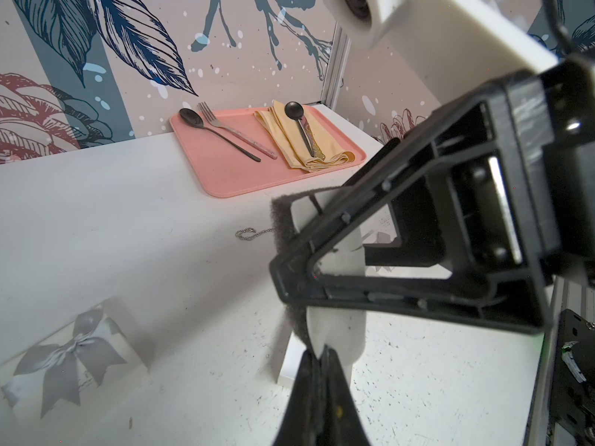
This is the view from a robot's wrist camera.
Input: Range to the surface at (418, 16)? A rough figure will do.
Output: 3 in
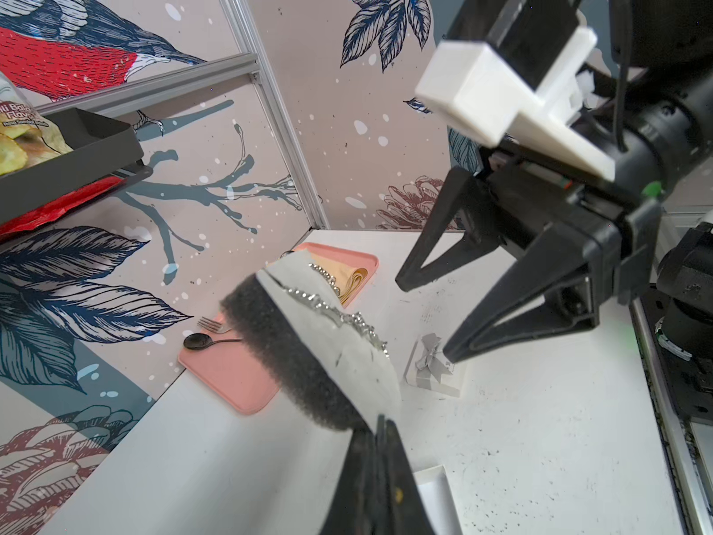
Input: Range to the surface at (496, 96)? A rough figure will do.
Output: 4 in
